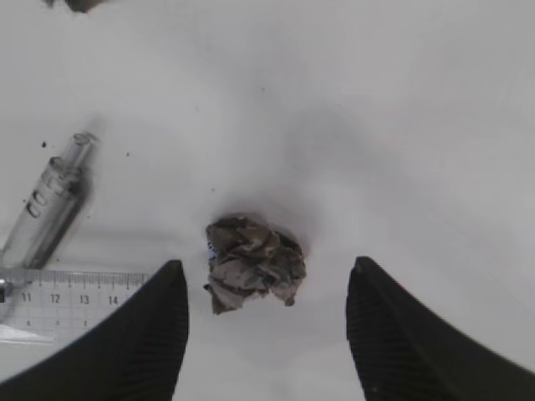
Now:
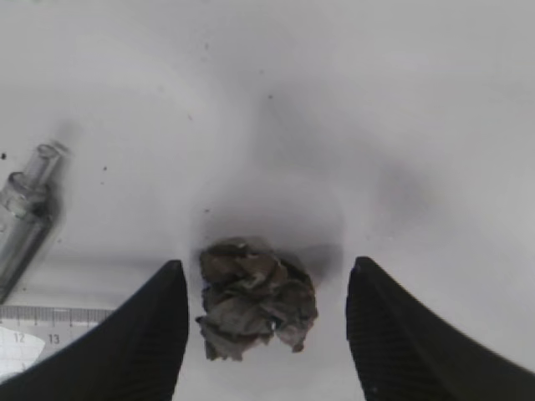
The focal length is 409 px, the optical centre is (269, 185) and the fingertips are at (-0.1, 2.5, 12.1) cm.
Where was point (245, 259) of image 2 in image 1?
[244, 229]
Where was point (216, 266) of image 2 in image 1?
[221, 234]
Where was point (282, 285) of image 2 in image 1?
[275, 249]
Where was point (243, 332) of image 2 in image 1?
[243, 286]
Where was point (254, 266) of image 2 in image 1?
[252, 233]
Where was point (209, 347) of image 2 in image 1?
[215, 302]
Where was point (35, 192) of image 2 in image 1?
[71, 172]
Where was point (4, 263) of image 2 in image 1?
[43, 235]
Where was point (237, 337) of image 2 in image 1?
[238, 291]
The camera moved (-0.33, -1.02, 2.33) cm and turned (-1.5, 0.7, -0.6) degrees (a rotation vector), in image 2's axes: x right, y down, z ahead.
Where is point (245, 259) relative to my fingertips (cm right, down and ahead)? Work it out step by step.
In image 1: (244, 229)
Lens distortion: small
Corrected for the turn = (244, 229) rotated by (1.5, -0.7, 0.6) degrees = (239, 218)
Disparity in y = 218 - 259 = -41 px
Pixels from centre = 218 - 185 = 33 px
Depth = (focal length * move down - pixels from centre * move ahead) / disparity = (409 * (-1.02) - 33 * 2.33) / (-41) = (-417.18 - 76.89) / (-41) = -494.07 / (-41) = 12.1 cm
Right of the camera = (x - centre x) * depth / focal length = (245 - 269) * 12.1 / 409 = -0.7 cm
Down from the camera = (y - centre y) * depth / focal length = (259 - 185) * 12.1 / 409 = 2.2 cm
Offset = (right, down, depth) - fingertips = (-0.7, 2.2, 12.1) - (-0.1, 2.5, 12.1) = (-0.6, -0.3, 0.0) cm
Would closing now pinch that exact spot? yes
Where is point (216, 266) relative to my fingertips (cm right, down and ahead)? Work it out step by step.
In image 1: (221, 234)
Lens distortion: small
Corrected for the turn = (221, 234) rotated by (1.5, -0.7, 0.6) degrees = (216, 223)
Disparity in y = 223 - 266 = -43 px
Pixels from centre = 223 - 185 = 38 px
Depth = (focal length * move down - pixels from centre * move ahead) / disparity = (409 * (-1.02) - 38 * 2.33) / (-43) = (-417.18 - 88.54) / (-43) = -505.72 / (-43) = 11.8 cm
Right of the camera = (x - centre x) * depth / focal length = (216 - 269) * 11.8 / 409 = -1.5 cm
Down from the camera = (y - centre y) * depth / focal length = (266 - 185) * 11.8 / 409 = 2.3 cm
Offset = (right, down, depth) - fingertips = (-1.5, 2.3, 11.8) - (-0.1, 2.5, 12.1) = (-1.4, -0.2, -0.3) cm
Would closing now pinch that exact spot? yes
